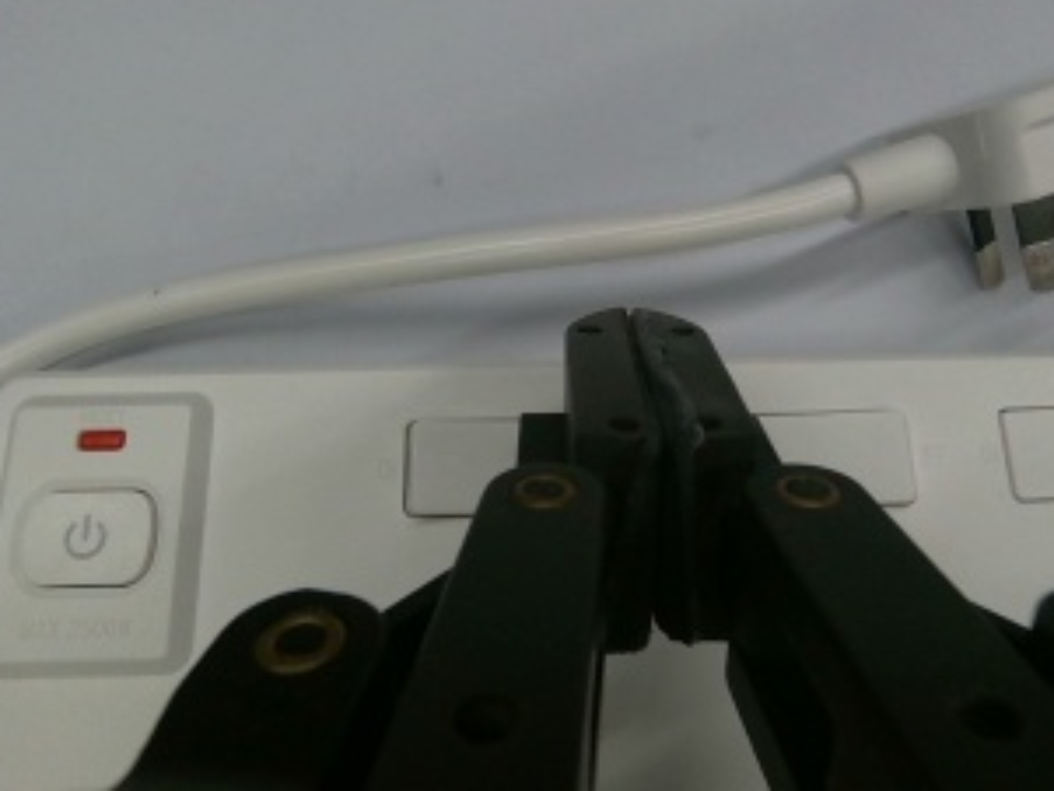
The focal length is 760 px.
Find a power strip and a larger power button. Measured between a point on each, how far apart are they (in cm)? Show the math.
Power strip: pixel (197, 491), depth: about 10.8 cm
Larger power button: pixel (85, 526), depth: about 10.5 cm
Offset in the image plane: about 1.5 cm
Depth offset = 10.8 - 10.5 = 0.3 cm
Straight-line distance = sqrt(offset in the image plane^2 + depth offset^2) = sqrt(1.5^2 + 0.3^2) = 1.5 cm
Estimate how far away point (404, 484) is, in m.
0.109
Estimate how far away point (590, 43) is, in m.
0.158
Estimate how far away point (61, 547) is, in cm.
10.4
